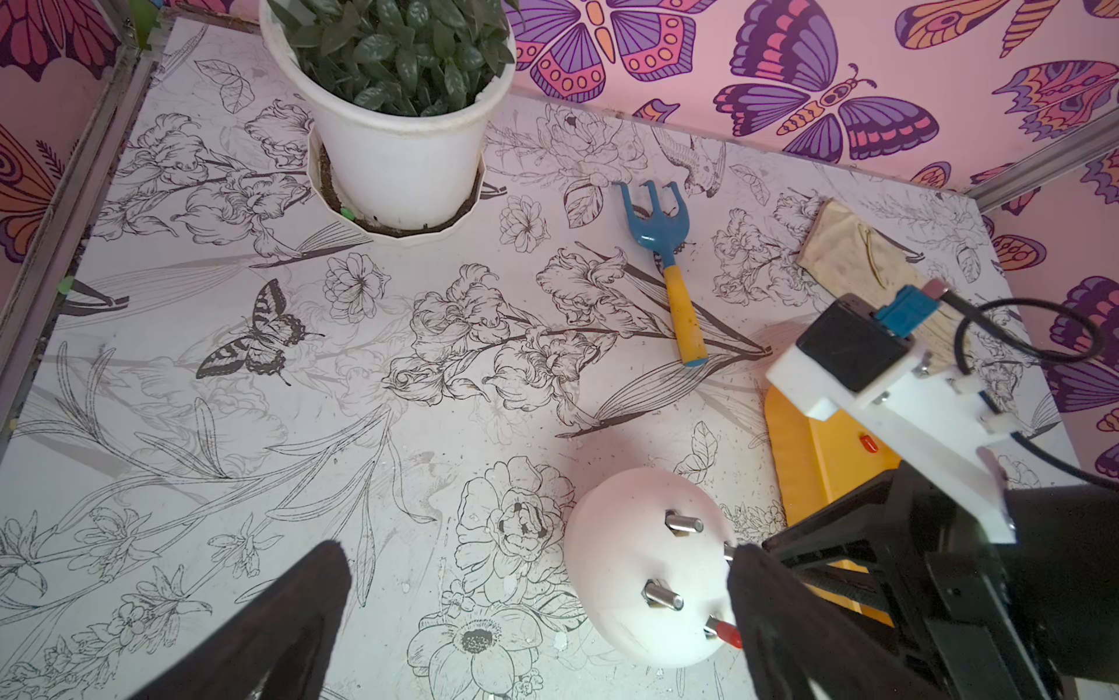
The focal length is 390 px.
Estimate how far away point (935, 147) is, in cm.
58.5
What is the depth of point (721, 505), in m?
0.376
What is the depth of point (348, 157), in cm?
29.6
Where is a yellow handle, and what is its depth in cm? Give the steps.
Location: (689, 336)
Edge pixels: (671, 266), (696, 365)
Size in pixels = sqrt((696 - 671)^2 + (365 - 266)^2) = 102 px
True size ≈ 10.3 cm
Distance from the camera = focal length * true size / size in pixels = 390 * 10.3 / 102 = 39.4 cm
